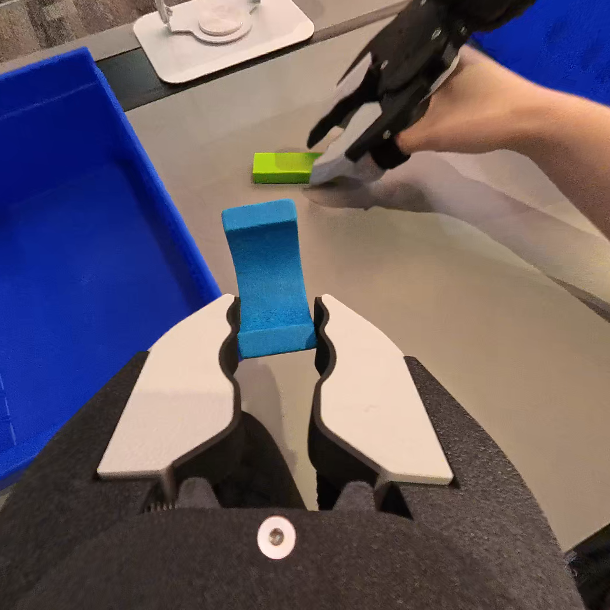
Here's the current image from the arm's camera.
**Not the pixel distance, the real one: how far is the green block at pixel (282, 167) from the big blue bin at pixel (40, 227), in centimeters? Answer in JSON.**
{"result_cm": 26.1}

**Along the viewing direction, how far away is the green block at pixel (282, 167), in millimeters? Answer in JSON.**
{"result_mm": 334}

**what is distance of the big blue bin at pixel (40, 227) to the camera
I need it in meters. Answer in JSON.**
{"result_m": 0.309}

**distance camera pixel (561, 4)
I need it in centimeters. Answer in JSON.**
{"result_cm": 34.3}

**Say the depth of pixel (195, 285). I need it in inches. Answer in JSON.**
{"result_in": 11.4}

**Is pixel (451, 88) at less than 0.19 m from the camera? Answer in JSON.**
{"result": false}

